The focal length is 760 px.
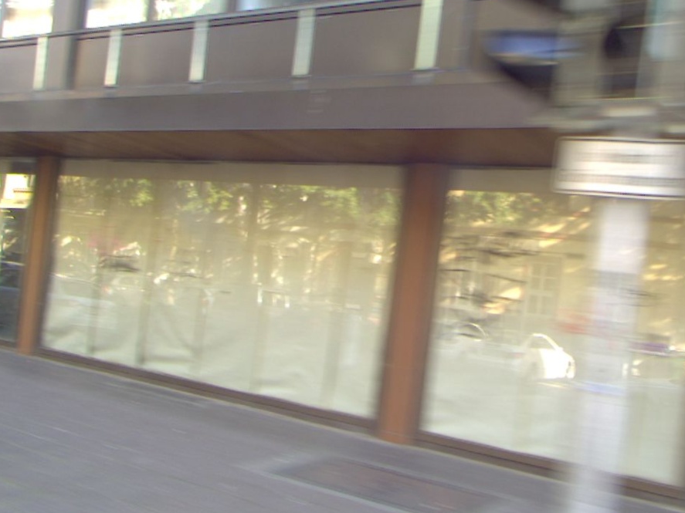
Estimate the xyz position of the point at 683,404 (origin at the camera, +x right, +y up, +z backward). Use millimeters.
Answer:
(2876, -1199, -6221)

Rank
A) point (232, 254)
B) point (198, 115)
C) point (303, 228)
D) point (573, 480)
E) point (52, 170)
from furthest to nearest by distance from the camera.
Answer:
point (52, 170) → point (232, 254) → point (303, 228) → point (198, 115) → point (573, 480)

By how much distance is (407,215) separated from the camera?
776 centimetres

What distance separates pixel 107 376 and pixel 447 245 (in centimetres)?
479

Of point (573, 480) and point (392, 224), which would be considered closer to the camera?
point (573, 480)

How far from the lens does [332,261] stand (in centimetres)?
829

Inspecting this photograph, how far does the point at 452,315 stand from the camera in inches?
294

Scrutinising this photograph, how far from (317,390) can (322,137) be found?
262 centimetres

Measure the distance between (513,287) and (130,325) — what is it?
522 centimetres

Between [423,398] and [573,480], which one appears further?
[423,398]

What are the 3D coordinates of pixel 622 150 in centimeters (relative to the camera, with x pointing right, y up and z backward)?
(113, 41, -307)

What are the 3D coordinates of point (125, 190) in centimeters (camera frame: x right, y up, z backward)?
(-283, 82, -1021)

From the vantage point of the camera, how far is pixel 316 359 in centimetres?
827

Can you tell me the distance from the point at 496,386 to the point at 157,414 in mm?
3444

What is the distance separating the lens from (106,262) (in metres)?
10.3

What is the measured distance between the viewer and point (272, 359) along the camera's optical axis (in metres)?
8.60

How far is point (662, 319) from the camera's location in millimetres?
6440

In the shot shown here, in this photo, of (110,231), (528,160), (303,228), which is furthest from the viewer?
(110,231)

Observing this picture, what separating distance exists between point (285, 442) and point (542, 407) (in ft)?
7.93

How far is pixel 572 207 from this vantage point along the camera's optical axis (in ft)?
22.8

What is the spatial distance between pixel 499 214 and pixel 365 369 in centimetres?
209

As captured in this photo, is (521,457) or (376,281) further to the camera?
(376,281)

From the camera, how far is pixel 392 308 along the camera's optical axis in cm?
776
